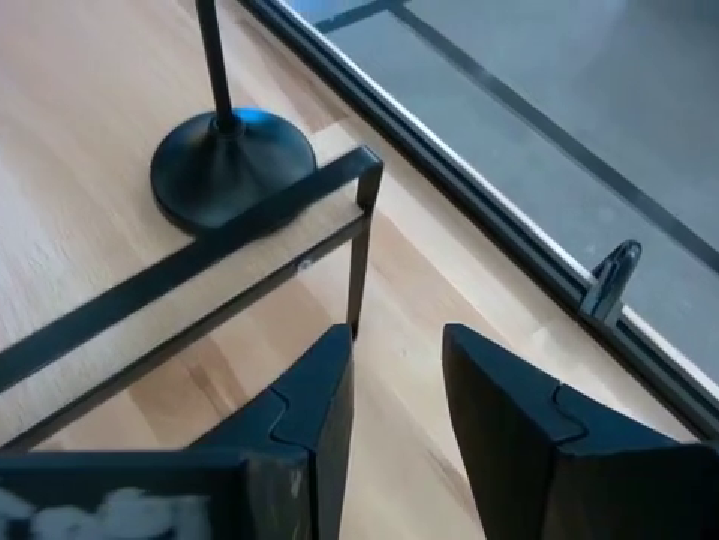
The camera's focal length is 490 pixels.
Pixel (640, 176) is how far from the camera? Roughly 158.9 centimeters
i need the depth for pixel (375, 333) Roughly 33.7 centimeters
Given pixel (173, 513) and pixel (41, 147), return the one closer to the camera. Pixel (173, 513)
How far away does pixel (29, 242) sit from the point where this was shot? Roughly 18.6 centimeters
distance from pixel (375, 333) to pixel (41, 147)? Roughly 21.8 centimeters
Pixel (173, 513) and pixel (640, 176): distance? Roughly 184.5 centimeters
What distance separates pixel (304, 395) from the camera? Roughly 7.1 centimeters
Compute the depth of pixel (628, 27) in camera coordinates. Roughly 201.2 centimeters
